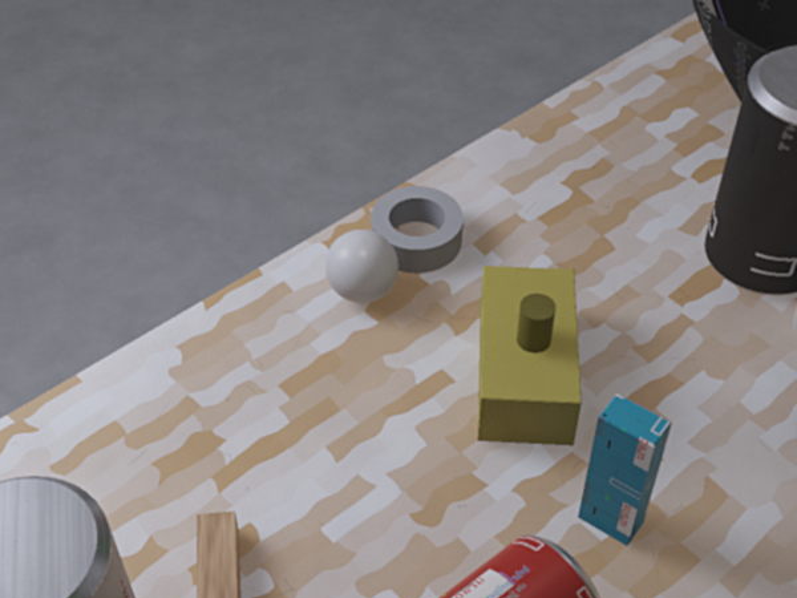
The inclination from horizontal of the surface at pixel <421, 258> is 90°.
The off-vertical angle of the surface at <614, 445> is 0°.
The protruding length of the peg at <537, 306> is 2.4 cm.
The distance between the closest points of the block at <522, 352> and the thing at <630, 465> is 3.0 cm.
